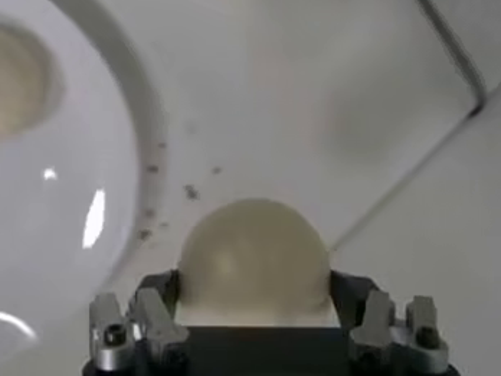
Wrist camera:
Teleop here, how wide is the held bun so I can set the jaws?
I'd say 72 mm.
